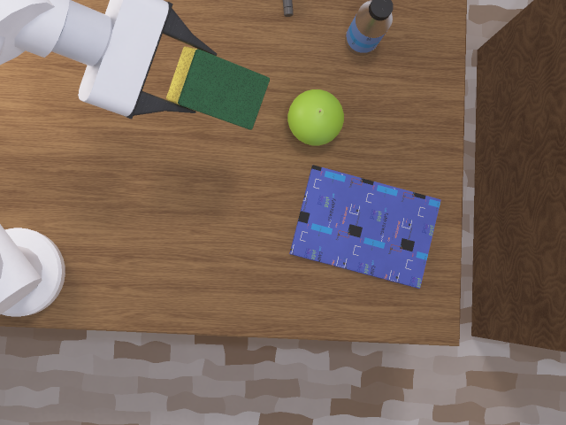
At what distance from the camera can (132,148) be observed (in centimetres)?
113.1

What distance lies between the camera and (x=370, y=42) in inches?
43.97

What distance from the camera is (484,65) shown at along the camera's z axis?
1794 millimetres

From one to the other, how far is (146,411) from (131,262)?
68.4cm

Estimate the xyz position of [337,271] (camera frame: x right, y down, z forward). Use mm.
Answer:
(78, 84, 1143)

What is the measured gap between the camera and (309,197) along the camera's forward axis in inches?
44.90

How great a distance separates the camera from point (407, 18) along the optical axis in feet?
3.907

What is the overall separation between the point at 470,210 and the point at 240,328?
85.6 cm

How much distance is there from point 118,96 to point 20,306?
407mm

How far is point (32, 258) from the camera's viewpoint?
3.357 ft

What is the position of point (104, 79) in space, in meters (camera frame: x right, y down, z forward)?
(-0.176, -0.131, 0.781)

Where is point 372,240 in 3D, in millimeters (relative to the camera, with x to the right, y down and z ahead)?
(128, 40, 1143)

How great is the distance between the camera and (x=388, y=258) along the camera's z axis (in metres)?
1.143

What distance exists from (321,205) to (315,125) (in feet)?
0.398

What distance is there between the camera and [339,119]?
3.617 ft

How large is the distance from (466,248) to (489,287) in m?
0.139

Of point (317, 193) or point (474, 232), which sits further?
point (474, 232)

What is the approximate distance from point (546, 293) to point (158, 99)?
0.865 m

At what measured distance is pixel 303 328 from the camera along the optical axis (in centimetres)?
113.1
